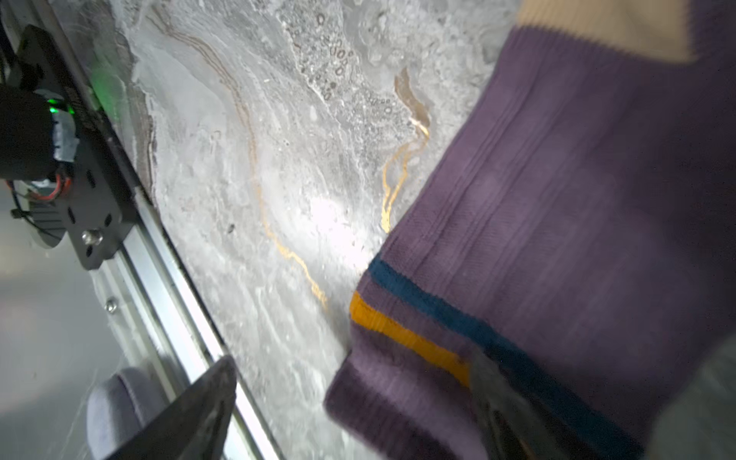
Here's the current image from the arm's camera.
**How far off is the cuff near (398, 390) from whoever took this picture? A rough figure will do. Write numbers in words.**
eleven centimetres

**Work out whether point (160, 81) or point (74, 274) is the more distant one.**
point (74, 274)

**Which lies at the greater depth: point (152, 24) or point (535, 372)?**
point (152, 24)

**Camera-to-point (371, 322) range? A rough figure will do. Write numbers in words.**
eleven centimetres

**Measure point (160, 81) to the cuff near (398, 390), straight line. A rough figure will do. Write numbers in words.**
twenty-two centimetres

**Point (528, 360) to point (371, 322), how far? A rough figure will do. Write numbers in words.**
six centimetres

